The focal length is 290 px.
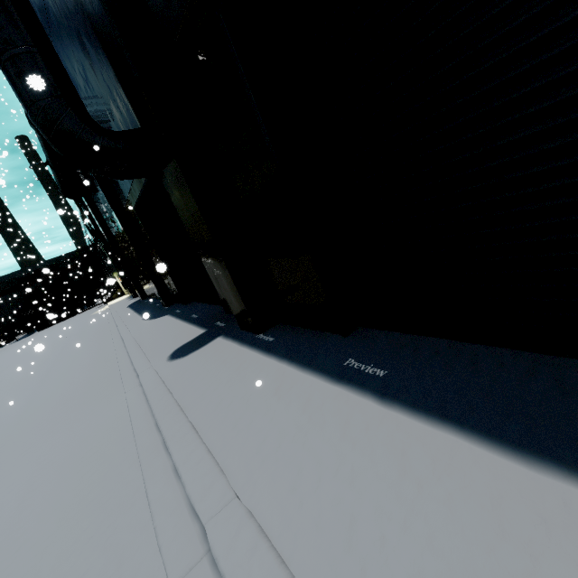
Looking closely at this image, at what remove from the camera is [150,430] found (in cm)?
453

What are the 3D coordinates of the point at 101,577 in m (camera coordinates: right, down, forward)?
(-1.72, 2.65, 2.65)

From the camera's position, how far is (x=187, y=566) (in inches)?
93.4

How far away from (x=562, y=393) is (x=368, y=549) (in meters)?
1.90

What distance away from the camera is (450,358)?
3.12m

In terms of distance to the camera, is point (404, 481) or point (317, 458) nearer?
point (404, 481)

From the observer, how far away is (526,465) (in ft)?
6.28

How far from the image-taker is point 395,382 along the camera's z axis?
10.2ft

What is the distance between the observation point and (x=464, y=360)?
2998 millimetres

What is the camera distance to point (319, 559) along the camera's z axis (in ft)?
6.17

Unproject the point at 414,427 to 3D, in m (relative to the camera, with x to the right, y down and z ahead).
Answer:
(1.08, 1.20, 2.51)

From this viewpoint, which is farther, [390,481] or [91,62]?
[91,62]

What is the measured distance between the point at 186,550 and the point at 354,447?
1.70m

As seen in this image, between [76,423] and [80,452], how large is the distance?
5.23 ft

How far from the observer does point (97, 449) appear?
15.8ft

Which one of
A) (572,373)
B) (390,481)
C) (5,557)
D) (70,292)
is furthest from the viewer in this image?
(70,292)

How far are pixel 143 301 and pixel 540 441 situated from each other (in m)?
23.2

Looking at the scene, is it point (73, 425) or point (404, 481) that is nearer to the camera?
point (404, 481)

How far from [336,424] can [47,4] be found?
1293cm

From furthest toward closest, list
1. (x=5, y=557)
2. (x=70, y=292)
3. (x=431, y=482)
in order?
(x=70, y=292) > (x=5, y=557) > (x=431, y=482)

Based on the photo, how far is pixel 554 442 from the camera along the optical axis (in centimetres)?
196

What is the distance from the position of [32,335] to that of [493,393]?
2056 inches

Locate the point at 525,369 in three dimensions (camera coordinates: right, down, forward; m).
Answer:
(2.13, 0.73, 2.61)
